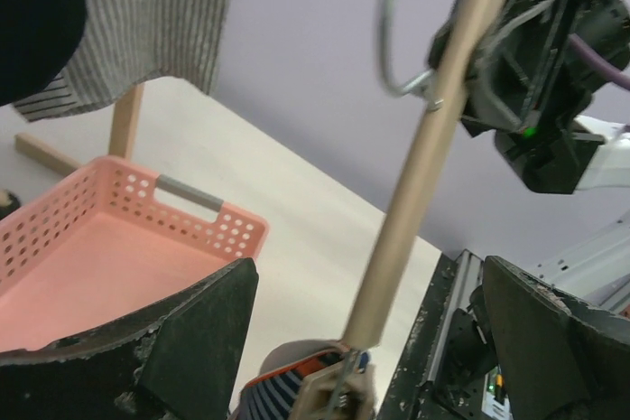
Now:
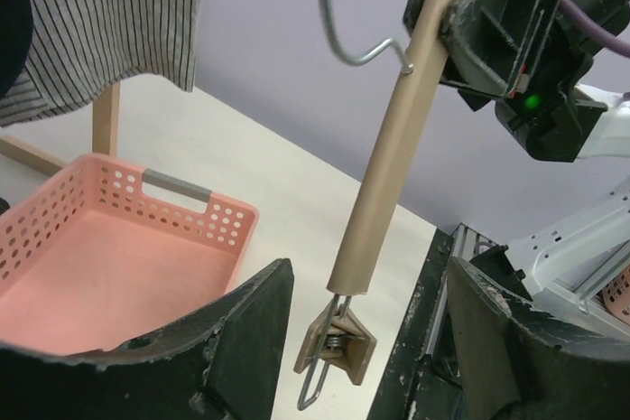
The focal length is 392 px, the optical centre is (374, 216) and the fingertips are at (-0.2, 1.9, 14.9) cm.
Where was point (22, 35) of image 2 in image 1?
[74, 32]
